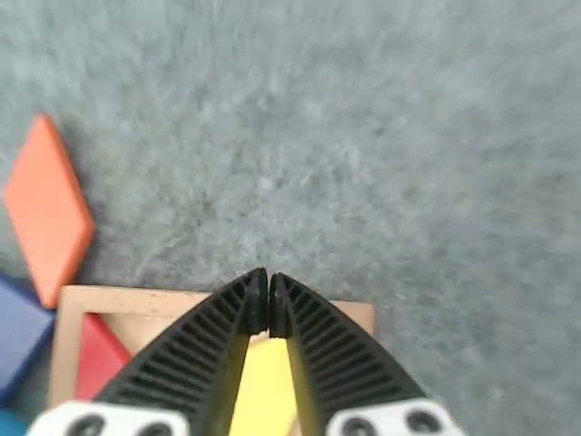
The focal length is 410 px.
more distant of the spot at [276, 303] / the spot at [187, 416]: The spot at [276, 303].
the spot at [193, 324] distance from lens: 4 in.
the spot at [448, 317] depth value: 7 in.
